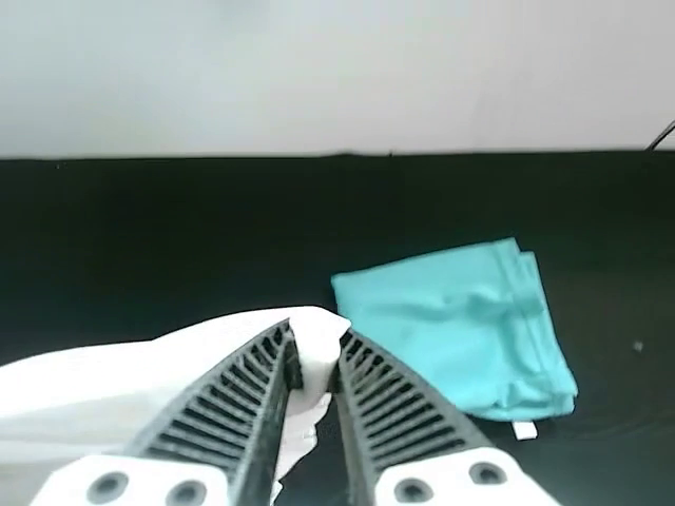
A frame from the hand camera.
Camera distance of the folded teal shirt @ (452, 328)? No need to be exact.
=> Around 0.39 m.
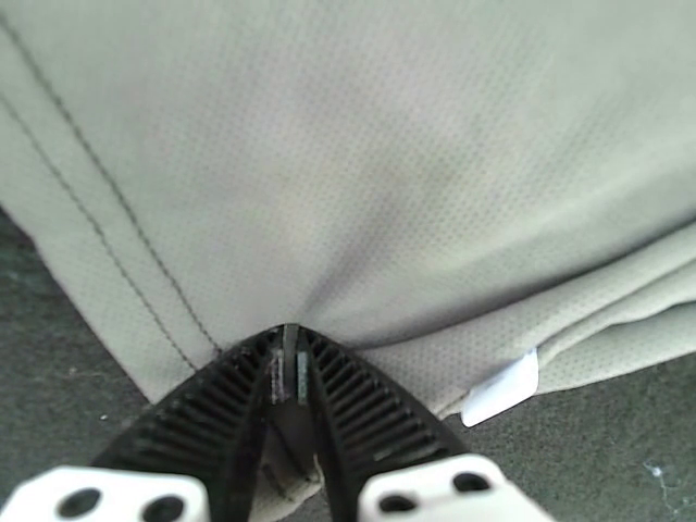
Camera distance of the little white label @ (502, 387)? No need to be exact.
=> Around 0.16 m.
